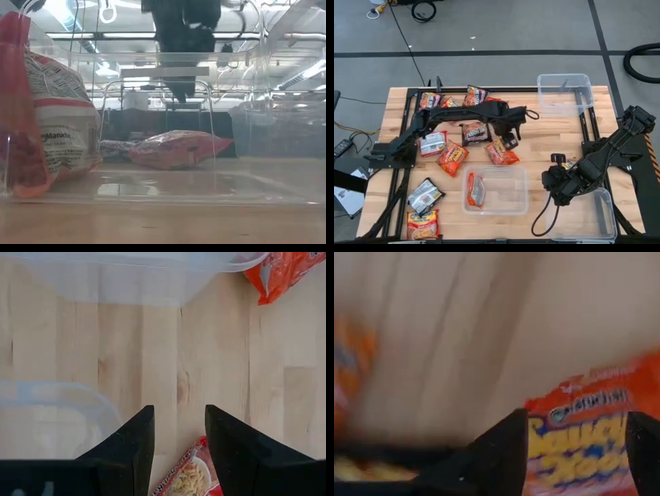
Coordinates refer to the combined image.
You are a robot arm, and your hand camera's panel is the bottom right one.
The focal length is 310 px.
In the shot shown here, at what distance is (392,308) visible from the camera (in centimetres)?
22.1

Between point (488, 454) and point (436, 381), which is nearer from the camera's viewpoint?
point (488, 454)

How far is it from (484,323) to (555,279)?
0.06m

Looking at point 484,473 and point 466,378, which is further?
point 466,378

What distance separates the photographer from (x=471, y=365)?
223 millimetres

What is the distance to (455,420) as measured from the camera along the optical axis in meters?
0.23

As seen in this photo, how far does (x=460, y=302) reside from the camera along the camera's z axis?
0.711ft

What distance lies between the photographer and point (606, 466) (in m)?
0.19

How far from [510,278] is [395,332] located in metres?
0.09

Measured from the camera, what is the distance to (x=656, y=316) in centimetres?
20.6

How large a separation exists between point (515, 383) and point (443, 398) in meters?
0.05

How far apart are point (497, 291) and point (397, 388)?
9.5 centimetres

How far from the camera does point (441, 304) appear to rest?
8.59 inches

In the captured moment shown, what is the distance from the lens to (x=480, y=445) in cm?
7.8

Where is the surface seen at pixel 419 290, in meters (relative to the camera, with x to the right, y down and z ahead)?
(-0.050, -0.056, 0.218)

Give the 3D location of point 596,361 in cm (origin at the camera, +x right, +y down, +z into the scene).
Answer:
(7.1, -0.9, 21.5)
